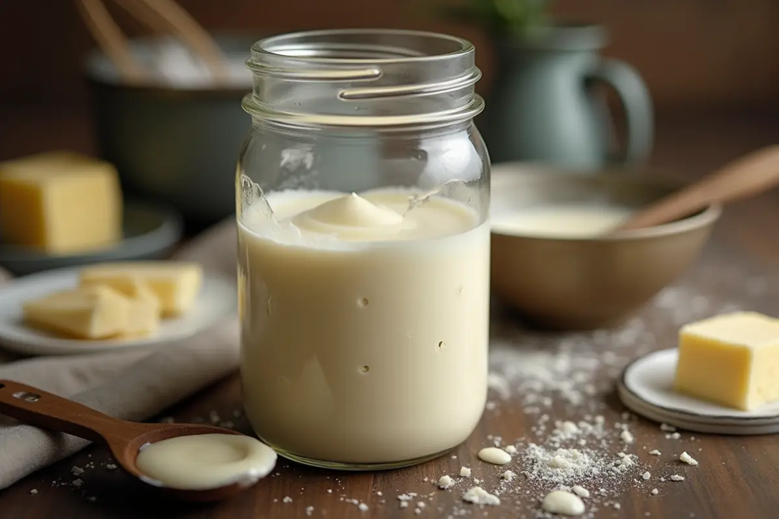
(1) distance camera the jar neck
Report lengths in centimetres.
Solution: 56.1 centimeters.
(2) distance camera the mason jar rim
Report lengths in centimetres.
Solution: 60.7 centimeters.
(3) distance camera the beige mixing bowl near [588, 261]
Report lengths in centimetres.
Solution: 68.0 centimeters.
